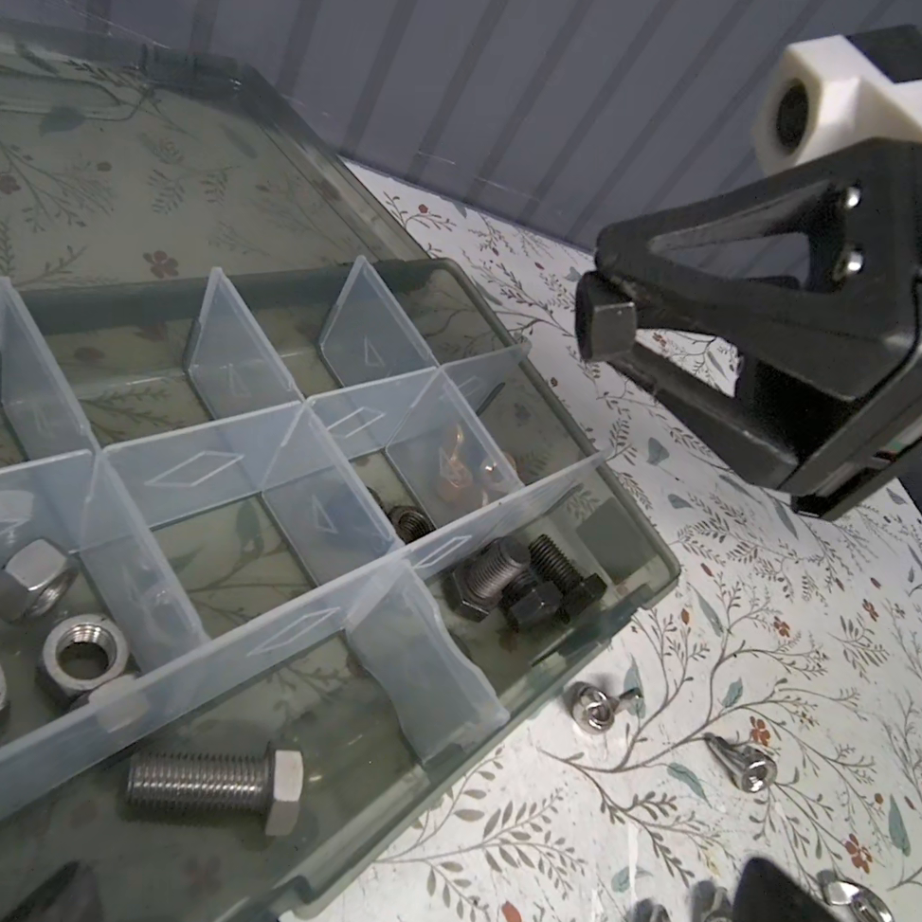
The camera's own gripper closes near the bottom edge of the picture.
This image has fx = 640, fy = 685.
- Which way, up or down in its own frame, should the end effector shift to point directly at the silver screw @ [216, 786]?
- down
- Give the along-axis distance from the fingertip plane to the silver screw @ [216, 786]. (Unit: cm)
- 7.3 cm
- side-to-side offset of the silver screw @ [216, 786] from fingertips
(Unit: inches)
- left by 2.3 in
